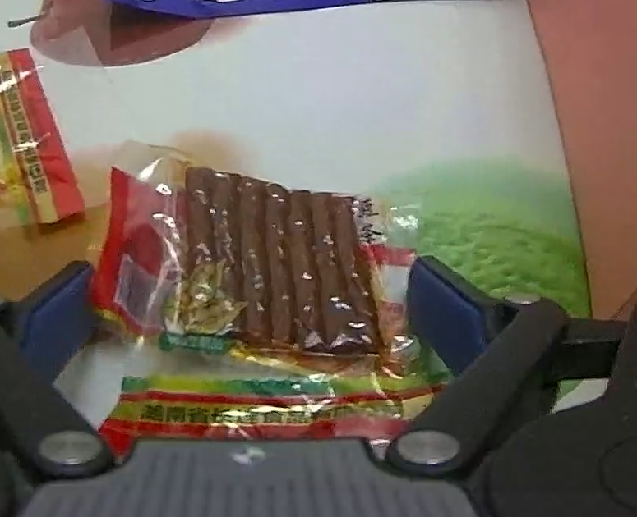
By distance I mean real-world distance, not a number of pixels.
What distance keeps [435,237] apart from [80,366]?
0.352ft

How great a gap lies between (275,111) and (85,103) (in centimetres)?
7.0

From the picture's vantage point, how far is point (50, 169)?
0.597 feet

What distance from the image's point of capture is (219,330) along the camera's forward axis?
15.1 cm

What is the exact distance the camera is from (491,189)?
0.634ft

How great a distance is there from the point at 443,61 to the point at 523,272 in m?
0.096

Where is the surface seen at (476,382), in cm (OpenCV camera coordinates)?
(2.0, 1.6, 7.6)

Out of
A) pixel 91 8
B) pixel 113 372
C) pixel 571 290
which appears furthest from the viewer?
pixel 91 8

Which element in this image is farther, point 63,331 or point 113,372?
point 113,372

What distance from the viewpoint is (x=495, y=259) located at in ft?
0.587

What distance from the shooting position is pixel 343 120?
207 millimetres

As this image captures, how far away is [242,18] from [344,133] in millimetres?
76

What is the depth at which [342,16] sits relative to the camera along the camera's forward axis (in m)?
0.239

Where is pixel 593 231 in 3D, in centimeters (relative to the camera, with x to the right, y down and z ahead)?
(8.3, -0.5, 17.2)

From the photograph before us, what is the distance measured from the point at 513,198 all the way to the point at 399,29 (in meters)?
0.092

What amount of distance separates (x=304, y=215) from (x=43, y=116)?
0.101m

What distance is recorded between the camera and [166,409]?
13.7cm

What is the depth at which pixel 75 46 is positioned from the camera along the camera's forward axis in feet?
0.724

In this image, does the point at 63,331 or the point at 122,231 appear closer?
the point at 63,331

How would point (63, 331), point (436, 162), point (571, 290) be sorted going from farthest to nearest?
point (436, 162) → point (571, 290) → point (63, 331)

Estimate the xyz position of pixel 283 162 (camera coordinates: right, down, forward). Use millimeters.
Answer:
(-11, -31, 196)

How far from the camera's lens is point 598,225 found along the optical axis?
0.168 m
